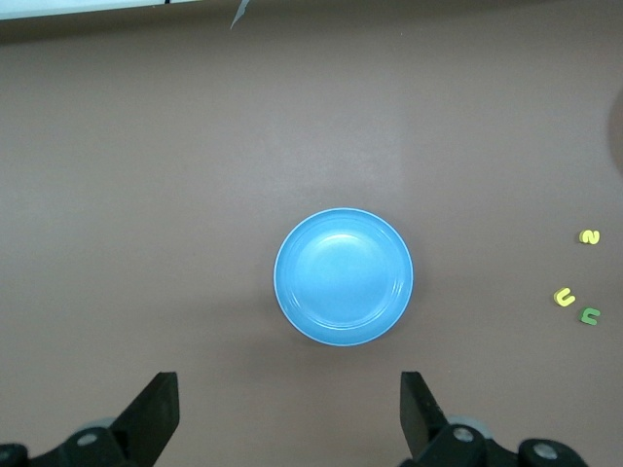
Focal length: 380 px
Looking at this frame, how far are the fingertips from the blue plate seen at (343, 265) in centimetres?
The gap is 39.1 cm.

